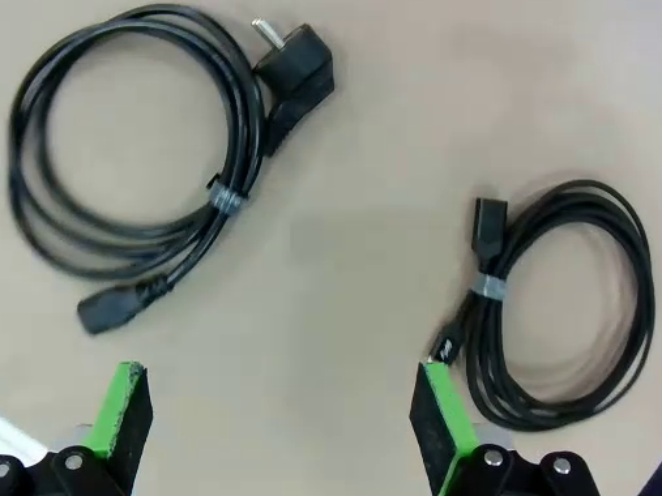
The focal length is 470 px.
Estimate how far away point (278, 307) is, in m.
0.27
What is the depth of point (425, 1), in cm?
23.4
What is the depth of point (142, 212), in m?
0.27
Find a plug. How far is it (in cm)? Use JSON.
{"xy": [297, 71], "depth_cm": 21.8}
